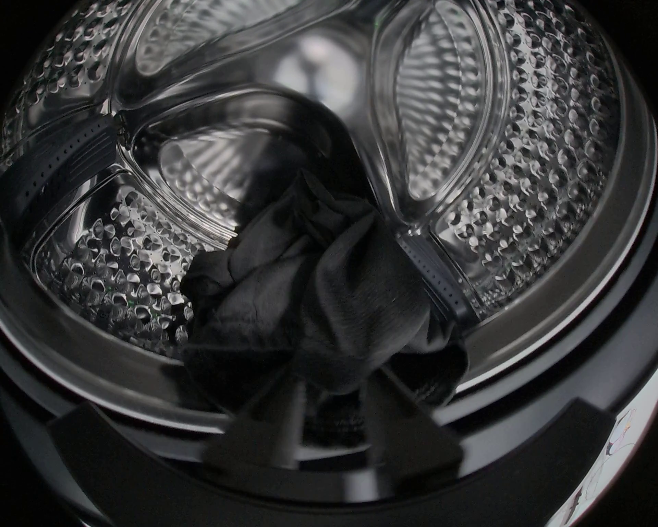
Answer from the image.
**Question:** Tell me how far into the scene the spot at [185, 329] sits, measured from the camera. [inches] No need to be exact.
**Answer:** 6 inches

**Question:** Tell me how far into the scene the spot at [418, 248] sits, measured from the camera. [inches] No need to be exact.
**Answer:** 9 inches

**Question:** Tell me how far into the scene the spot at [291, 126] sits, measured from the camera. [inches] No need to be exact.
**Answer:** 6 inches

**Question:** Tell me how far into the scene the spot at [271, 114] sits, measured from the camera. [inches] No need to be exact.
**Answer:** 5 inches

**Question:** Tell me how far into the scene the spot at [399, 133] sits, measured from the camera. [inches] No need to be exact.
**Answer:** 7 inches

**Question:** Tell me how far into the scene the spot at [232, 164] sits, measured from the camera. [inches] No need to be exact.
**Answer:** 7 inches

